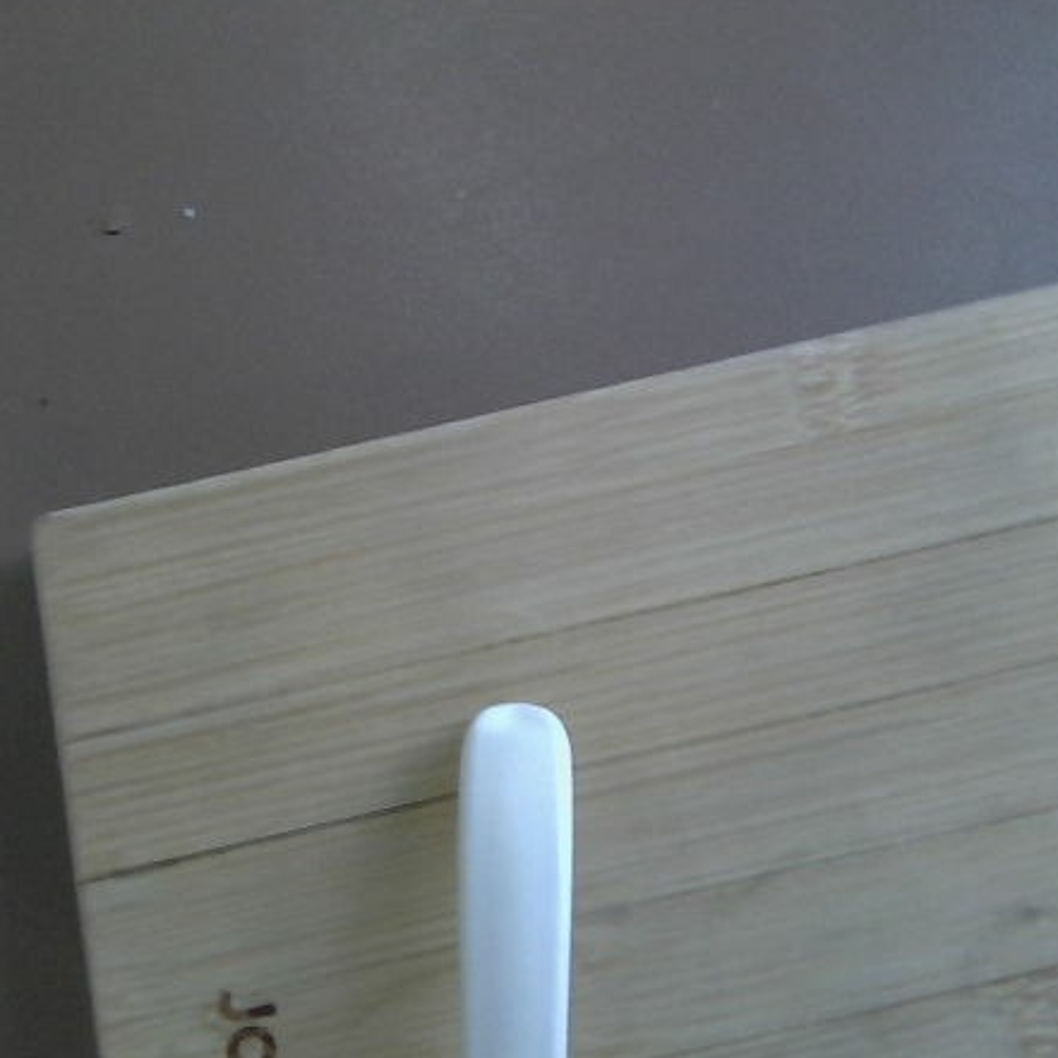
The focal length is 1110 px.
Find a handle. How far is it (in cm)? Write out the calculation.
Pixel: (514, 927)
Opposite edges: (461, 922), (572, 922)
Size in the image = 572 - 461 = 111 px
Real size ≈ 1.6 cm
Depth = focal length × real size / size in the image = 1110 × 1.6 / 111 = 16.0 cm
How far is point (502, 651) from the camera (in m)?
0.186
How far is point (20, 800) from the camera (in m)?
0.199
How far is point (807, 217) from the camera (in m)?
0.222
